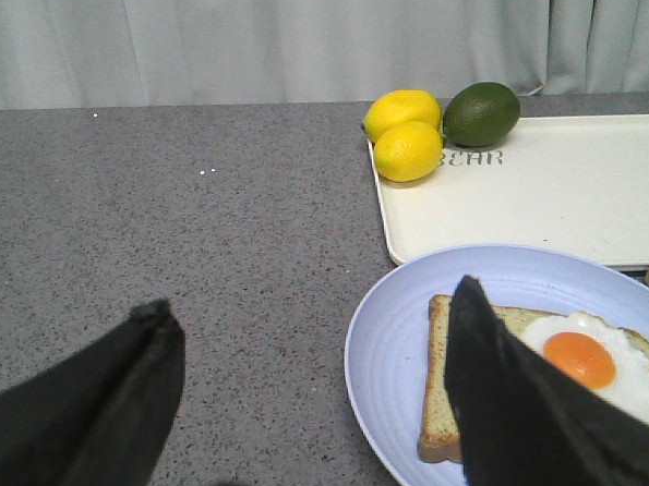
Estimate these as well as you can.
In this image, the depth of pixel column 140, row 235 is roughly 47.7 centimetres.
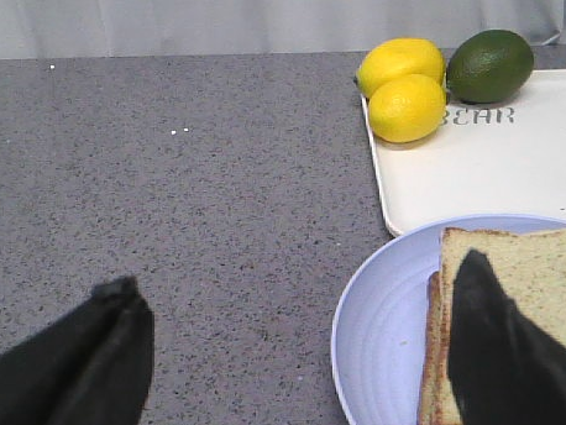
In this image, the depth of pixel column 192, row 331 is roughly 37.4 centimetres.
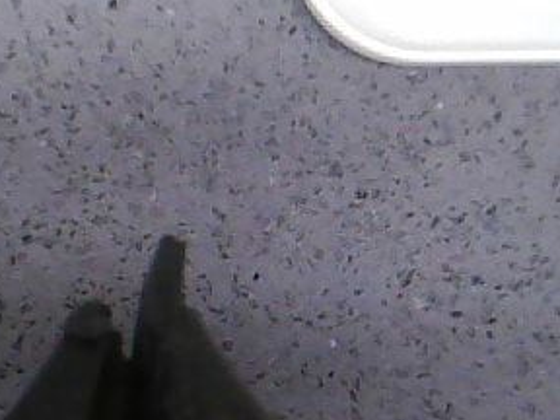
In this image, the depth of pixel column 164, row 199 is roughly 25.9 centimetres.
